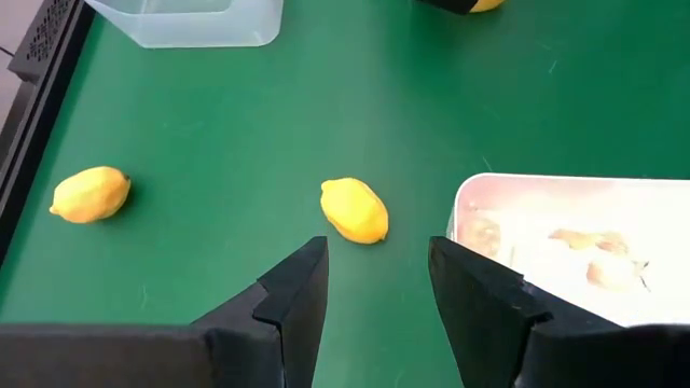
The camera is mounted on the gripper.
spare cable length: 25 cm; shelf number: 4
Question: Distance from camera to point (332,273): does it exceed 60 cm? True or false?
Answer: False

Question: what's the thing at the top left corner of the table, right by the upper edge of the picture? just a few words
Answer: a clear plastic container

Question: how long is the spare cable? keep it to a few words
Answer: 25 cm

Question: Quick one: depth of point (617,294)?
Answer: 28.6 cm

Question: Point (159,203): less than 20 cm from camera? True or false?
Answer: False

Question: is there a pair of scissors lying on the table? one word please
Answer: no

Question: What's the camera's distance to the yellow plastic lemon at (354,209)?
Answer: 29.4 cm

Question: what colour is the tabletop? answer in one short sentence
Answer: the tabletop is green.

